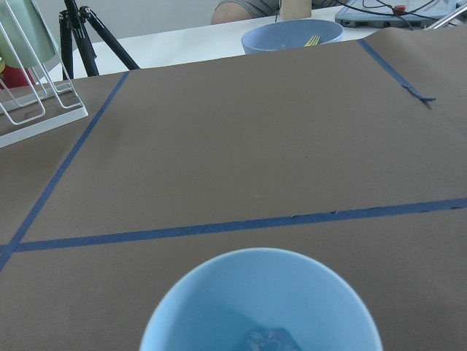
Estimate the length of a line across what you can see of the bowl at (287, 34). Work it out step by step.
Actual size ≈ 19.6 cm
Edge pixels: (241, 41), (342, 27)
Size in the image = √((342 - 241)² + (41 - 27)²) = 102 px
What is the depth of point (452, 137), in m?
0.320
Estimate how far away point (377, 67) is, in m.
0.467
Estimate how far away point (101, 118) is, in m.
0.461
